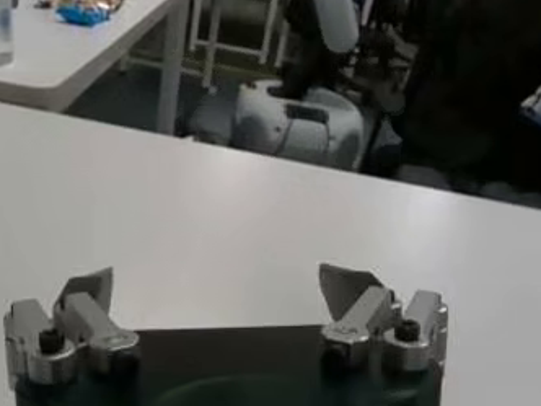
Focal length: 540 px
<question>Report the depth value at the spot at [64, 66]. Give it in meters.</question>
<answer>0.701 m or so.</answer>
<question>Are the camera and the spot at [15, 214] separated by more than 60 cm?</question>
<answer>Nope</answer>
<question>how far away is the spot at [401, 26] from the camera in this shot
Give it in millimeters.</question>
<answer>The depth is 3598 mm.</answer>
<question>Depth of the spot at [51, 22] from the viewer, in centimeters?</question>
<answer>87.0 cm, roughly.</answer>
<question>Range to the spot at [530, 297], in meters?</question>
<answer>0.439 m.</answer>
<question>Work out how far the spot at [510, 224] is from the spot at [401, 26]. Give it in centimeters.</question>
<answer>About 333.3 cm apart.</answer>
